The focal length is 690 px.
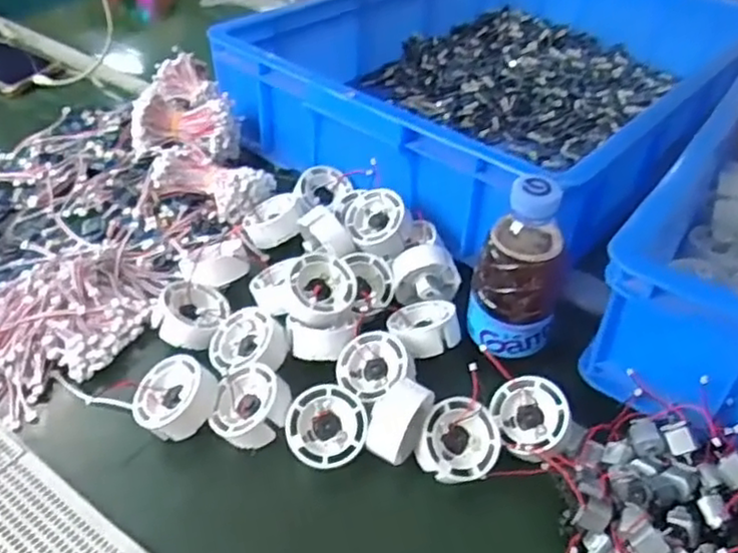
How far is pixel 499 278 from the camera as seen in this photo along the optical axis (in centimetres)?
48.9

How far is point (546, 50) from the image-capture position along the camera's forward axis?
35.91 inches

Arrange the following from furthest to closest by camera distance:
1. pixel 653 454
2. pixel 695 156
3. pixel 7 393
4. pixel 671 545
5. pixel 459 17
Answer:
1. pixel 459 17
2. pixel 695 156
3. pixel 7 393
4. pixel 653 454
5. pixel 671 545

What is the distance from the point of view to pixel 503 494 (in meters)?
0.458

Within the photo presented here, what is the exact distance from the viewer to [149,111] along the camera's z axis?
68.4 centimetres

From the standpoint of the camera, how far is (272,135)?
0.714m

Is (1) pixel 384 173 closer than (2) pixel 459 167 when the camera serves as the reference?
No

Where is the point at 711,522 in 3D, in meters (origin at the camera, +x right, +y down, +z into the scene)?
(0.212, 0.152, 0.420)

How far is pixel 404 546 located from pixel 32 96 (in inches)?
28.22

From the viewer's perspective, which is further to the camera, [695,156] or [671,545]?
[695,156]

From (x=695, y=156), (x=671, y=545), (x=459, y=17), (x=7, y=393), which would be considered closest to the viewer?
(x=671, y=545)

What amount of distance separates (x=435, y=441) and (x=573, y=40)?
2.382ft

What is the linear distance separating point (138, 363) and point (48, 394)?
0.066m

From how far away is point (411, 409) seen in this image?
1.527 ft

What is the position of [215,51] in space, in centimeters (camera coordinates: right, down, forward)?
(-15.8, -23.2, 70.9)

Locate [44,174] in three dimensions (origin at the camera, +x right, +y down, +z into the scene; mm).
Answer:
(-326, -103, 701)

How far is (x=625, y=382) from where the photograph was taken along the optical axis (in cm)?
49.0

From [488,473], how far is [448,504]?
3.5 centimetres

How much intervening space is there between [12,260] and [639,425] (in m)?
0.531

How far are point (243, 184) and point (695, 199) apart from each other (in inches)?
16.46

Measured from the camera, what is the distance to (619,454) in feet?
1.495

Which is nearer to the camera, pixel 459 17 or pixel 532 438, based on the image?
pixel 532 438

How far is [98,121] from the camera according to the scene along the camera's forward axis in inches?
30.27
